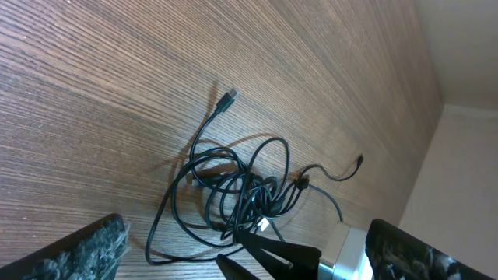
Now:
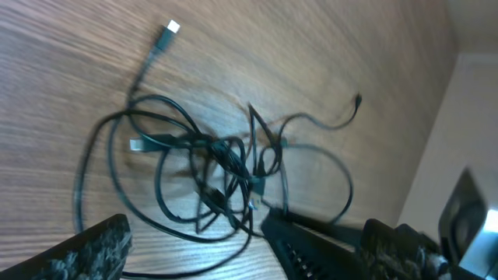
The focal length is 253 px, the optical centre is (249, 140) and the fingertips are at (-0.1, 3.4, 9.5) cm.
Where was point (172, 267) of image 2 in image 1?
out of view
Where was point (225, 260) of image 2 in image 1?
out of view
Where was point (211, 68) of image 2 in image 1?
[232, 122]
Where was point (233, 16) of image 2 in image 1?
[254, 79]
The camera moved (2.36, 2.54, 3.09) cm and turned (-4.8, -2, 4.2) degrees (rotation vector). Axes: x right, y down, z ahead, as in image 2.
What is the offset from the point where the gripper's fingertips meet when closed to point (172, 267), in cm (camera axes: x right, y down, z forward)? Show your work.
Same point in image 1: out of view, so can't triangulate
Depth by eye ≈ 25.0 cm
Right of the camera ≈ -7.7 cm
Down from the camera ≈ 12.7 cm
From the fingertips = (right, down, depth) - fingertips = (-7.7, 12.7, 25.0) - (-0.1, 3.4, 9.5) = (-7.6, 9.3, 15.5) cm
Would closing now pinch that exact spot? no
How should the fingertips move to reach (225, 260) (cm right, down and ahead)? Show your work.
Same point in image 1: out of view, so can't triangulate
Depth by eye ≈ 29.6 cm
Right of the camera = (x - centre x) · depth / focal length = (225 - 249) · 29.6 / 253 = -2.8 cm
Down from the camera = (y - centre y) · depth / focal length = (260 - 140) · 29.6 / 253 = 14.0 cm
From the fingertips = (right, down, depth) - fingertips = (-2.8, 14.0, 29.6) - (-0.1, 3.4, 9.5) = (-2.7, 10.6, 20.1) cm
Would closing now pinch that exact spot? no
